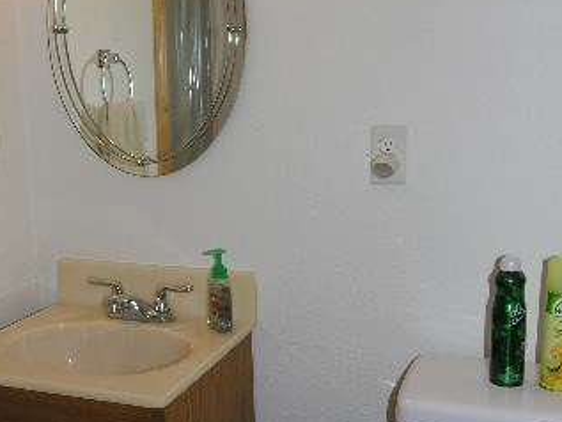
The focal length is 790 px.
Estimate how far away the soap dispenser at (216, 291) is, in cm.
164.8
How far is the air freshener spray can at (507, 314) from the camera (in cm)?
143.1
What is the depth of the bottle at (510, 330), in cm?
143.1
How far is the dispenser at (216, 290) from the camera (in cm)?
164.8
